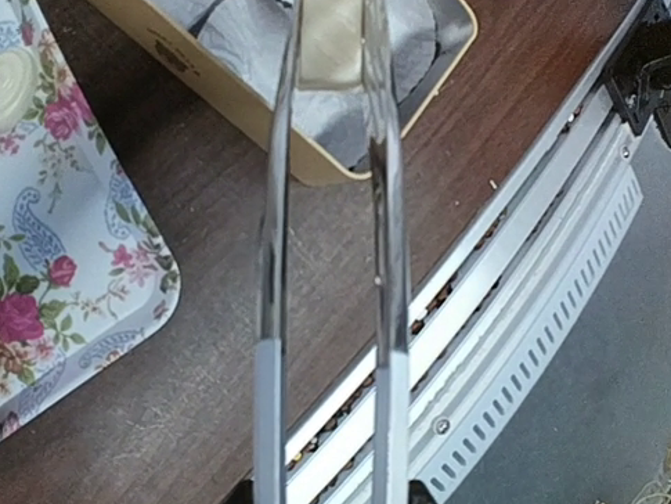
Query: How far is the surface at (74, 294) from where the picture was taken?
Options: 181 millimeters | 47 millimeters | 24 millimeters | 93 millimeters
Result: 181 millimeters
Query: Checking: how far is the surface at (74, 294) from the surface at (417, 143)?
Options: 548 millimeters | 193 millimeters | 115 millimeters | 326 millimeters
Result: 193 millimeters
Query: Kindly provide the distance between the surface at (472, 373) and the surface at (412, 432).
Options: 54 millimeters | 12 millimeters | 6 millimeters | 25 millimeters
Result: 54 millimeters
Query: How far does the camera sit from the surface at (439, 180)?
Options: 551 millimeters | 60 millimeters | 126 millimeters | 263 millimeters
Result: 263 millimeters
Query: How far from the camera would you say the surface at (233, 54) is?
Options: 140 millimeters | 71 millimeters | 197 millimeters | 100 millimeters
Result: 197 millimeters
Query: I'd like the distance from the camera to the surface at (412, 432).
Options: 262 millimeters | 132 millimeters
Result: 262 millimeters
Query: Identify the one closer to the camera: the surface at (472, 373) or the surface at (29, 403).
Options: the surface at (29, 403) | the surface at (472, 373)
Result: the surface at (29, 403)
